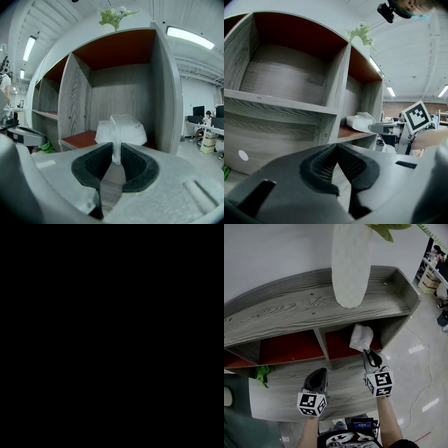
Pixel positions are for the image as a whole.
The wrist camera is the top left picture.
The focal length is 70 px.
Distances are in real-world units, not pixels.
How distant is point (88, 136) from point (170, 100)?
0.735 ft

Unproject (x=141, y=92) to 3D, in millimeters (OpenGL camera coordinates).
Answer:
(97, 64, -198)

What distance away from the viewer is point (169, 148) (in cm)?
7.0

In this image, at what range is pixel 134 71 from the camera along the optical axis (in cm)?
20.7

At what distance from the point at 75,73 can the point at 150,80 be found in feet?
0.816

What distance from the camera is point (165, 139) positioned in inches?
3.56

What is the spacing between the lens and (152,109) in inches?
7.23

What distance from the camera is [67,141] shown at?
0.151m

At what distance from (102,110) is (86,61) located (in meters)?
0.198

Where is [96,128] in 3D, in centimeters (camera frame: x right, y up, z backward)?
(-6.1, -6.6, -26.0)

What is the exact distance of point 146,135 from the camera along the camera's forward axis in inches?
7.46

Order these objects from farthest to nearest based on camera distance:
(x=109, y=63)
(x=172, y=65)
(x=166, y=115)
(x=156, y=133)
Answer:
(x=109, y=63)
(x=156, y=133)
(x=166, y=115)
(x=172, y=65)

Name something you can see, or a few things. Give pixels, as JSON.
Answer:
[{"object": "pack", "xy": [121, 129]}]

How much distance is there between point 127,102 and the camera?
0.217m

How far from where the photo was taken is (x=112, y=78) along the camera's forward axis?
23.9 centimetres

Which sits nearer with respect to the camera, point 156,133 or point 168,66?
point 168,66

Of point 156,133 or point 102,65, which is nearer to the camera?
point 156,133

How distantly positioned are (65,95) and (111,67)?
201mm
